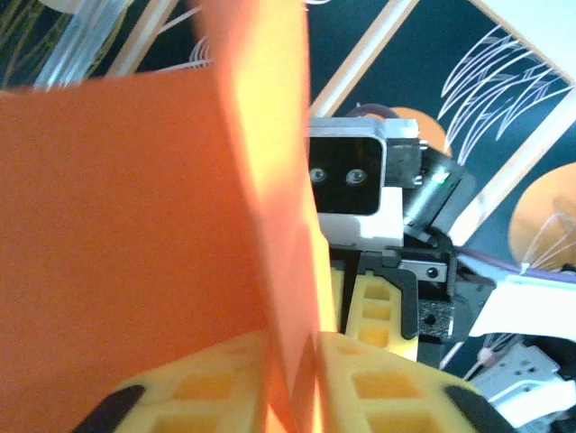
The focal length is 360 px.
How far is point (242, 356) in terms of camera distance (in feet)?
0.25

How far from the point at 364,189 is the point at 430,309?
0.231 feet

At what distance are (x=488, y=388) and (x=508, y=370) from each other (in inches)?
1.08

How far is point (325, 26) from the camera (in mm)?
635

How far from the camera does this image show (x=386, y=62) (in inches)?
25.13

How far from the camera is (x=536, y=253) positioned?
0.68 meters

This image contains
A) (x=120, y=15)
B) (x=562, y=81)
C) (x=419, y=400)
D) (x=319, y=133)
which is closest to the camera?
(x=419, y=400)

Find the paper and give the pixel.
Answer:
(135, 225)

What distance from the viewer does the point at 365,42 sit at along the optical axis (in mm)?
635

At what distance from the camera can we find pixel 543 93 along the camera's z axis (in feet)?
2.06

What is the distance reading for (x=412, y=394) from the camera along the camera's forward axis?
65 millimetres

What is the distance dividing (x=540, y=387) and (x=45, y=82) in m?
0.87

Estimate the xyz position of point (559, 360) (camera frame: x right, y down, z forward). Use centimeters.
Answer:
(25.9, 13.7, 33.6)

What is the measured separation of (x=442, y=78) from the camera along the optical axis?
0.64m

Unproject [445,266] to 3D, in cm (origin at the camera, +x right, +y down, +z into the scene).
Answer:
(8.1, 2.6, 18.2)

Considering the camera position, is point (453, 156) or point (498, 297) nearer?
point (498, 297)

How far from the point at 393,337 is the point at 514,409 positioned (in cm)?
31.7

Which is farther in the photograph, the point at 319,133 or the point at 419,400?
the point at 319,133
